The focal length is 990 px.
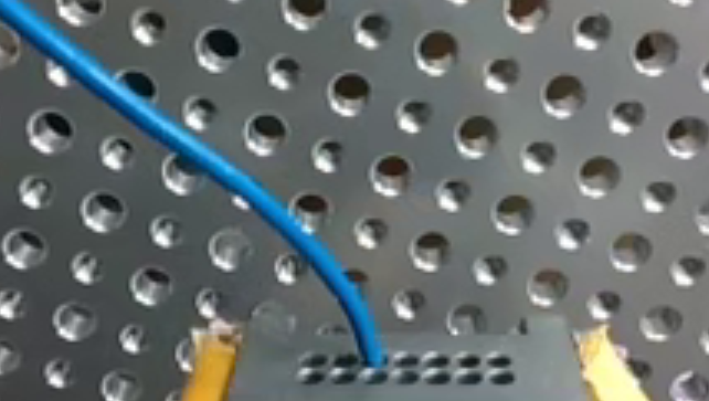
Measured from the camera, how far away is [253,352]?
120 millimetres

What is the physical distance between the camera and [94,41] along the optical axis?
0.206 m

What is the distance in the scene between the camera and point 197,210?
219mm

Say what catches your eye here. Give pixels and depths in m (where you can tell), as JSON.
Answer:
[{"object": "blue cable", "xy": [94, 77]}, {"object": "dark grey connector", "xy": [409, 386], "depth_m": 0.113}]

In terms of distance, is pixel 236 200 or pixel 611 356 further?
pixel 236 200

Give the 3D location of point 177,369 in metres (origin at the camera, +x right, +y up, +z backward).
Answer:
(-0.041, -0.040, -0.234)

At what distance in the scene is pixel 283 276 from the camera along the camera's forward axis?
22.5 centimetres

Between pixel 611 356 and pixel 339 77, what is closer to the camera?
pixel 611 356

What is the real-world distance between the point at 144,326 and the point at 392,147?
71mm

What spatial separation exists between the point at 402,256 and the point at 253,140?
42 mm

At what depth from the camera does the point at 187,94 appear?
20.9 cm

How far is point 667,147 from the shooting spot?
0.698 ft

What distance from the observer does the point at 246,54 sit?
0.676 ft

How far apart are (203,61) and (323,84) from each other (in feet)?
0.082

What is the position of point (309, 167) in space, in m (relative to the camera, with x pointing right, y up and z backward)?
(-0.010, 0.007, -0.215)

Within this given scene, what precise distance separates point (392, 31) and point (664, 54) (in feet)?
0.190

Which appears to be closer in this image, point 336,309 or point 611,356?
point 611,356

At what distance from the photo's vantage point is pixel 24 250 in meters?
0.226
